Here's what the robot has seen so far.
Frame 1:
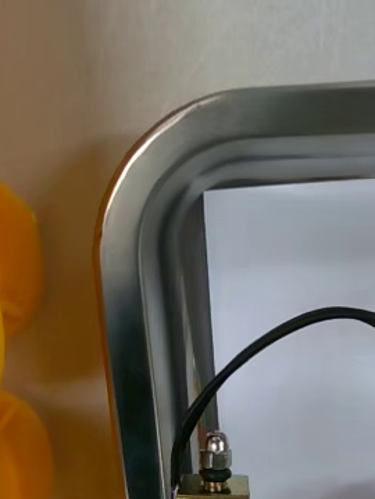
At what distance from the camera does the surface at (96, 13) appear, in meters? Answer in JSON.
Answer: {"estimate_m": 0.152}
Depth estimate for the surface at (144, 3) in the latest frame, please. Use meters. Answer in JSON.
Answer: {"estimate_m": 0.152}
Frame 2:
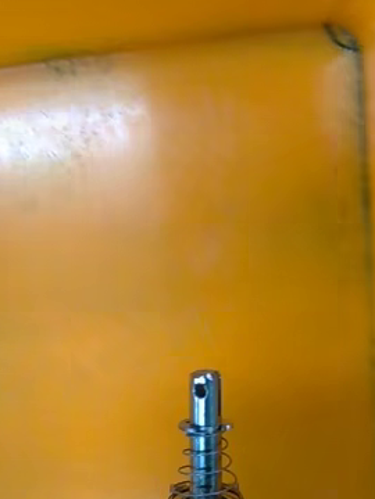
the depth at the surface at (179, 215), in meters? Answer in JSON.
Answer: {"estimate_m": 0.158}
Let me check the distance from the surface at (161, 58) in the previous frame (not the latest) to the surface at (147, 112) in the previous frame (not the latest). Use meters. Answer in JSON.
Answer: {"estimate_m": 0.015}
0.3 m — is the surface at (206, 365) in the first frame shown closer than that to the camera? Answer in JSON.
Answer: {"estimate": true}
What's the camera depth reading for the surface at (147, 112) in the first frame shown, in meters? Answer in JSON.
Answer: {"estimate_m": 0.157}
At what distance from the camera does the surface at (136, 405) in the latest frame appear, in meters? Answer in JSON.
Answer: {"estimate_m": 0.166}
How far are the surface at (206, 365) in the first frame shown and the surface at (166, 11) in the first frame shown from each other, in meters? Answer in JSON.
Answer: {"estimate_m": 0.101}
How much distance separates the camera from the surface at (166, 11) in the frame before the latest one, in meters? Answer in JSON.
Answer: {"estimate_m": 0.153}
